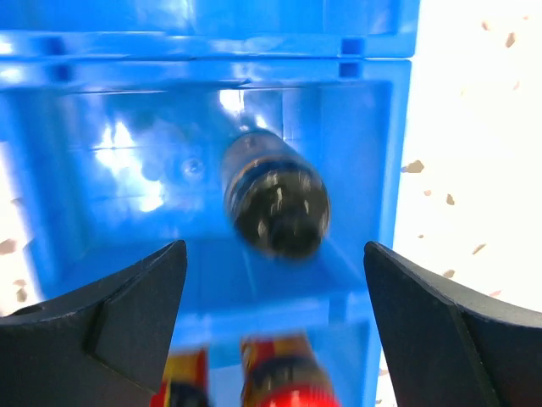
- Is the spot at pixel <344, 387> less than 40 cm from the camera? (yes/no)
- Yes.
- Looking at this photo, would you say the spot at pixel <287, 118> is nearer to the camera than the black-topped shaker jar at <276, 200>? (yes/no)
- No.
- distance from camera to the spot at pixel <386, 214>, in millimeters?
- 202 mm.
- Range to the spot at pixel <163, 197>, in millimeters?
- 281 mm.
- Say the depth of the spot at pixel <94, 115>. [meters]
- 0.250 m.
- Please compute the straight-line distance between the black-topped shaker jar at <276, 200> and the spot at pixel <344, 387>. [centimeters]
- 19.7 cm.
